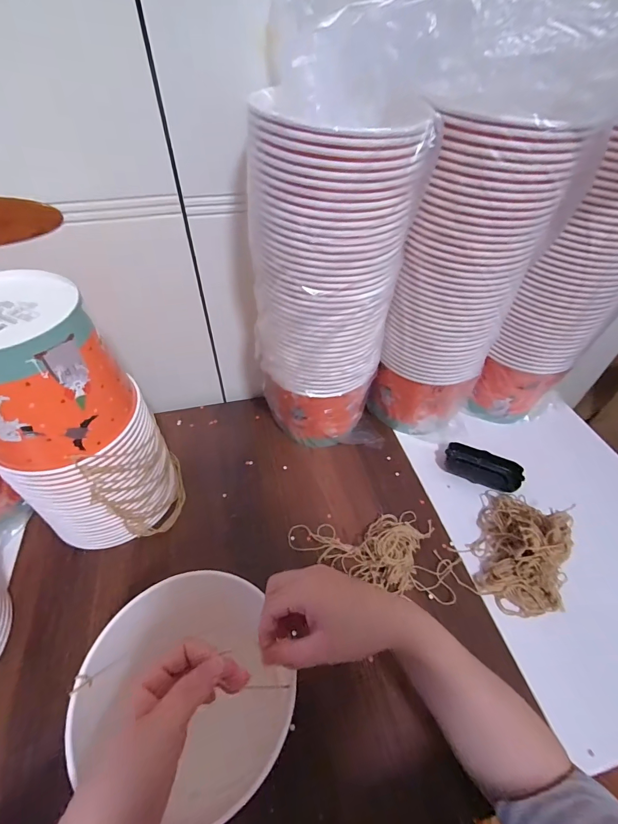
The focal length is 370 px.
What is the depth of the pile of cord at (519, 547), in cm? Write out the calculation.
Opposite edges: (519, 497), (519, 617)
Physical span: about 15.0 cm
Apparent span = 617 - 497 = 120 px
Depth = focal length * physical span / apparent span = 370 * 15.0 / 120 = 46.2 cm
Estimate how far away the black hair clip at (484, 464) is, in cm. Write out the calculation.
Opposite edges: (444, 452), (524, 479)
Physical span: about 13.2 cm
Apparent span = sqrt((524 - 444)^2 + (479 - 452)^2) = 84 px
Depth = focal length * physical span / apparent span = 370 * 13.2 / 84 = 58.1 cm
